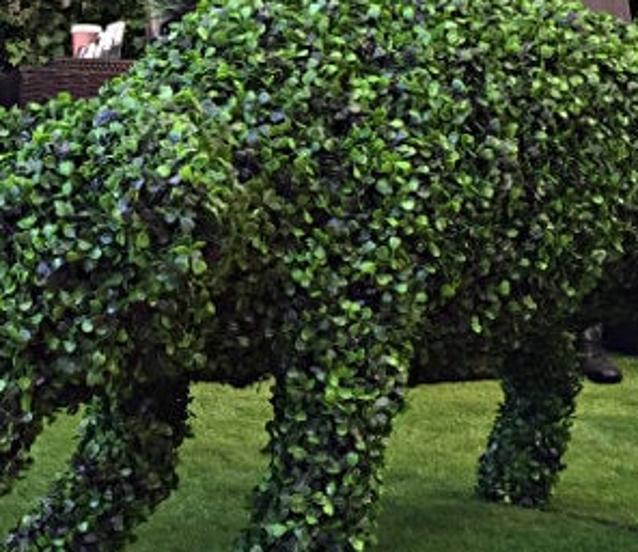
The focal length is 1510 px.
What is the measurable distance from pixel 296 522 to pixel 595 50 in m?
0.99

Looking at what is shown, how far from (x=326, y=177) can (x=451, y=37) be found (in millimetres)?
359

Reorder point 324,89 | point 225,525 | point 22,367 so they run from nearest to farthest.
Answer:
point 22,367 → point 324,89 → point 225,525

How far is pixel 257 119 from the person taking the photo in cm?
216

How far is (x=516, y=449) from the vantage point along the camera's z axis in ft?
10.9

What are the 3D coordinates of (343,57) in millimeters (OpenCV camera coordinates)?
(38, -331, 2275)

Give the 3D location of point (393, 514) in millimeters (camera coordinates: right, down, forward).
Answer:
(154, 492, 3200)

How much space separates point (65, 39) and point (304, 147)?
3953 millimetres

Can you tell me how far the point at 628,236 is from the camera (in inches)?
106

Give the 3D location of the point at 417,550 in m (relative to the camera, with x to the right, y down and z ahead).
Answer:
(0.19, 0.52, 2.93)

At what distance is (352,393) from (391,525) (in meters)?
1.00

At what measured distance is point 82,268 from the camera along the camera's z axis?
1.90 meters

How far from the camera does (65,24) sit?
594 centimetres

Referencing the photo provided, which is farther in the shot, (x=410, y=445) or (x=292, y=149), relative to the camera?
(x=410, y=445)

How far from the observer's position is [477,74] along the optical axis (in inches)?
94.2

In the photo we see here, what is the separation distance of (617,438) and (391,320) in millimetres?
2034

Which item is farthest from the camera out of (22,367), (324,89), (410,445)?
(410,445)

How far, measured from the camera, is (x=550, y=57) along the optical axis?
2510mm

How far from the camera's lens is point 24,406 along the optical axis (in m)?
1.90

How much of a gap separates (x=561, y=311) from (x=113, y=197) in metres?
0.98

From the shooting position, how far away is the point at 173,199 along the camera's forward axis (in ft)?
6.18

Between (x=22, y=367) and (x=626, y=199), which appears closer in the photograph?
(x=22, y=367)

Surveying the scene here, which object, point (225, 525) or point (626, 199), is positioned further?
point (225, 525)
